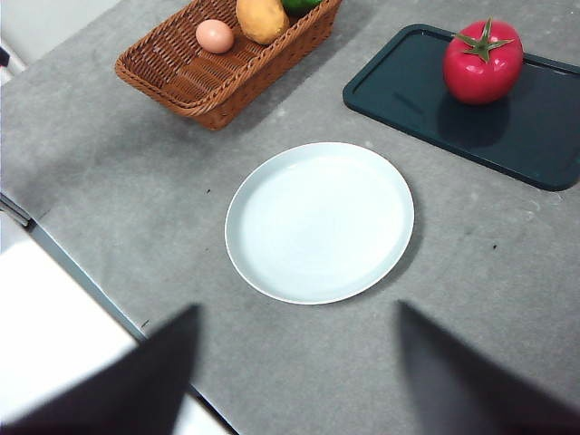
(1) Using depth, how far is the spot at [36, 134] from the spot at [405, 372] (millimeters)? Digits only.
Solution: 661
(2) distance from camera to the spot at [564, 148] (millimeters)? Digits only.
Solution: 393
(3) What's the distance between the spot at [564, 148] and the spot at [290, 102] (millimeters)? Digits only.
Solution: 303
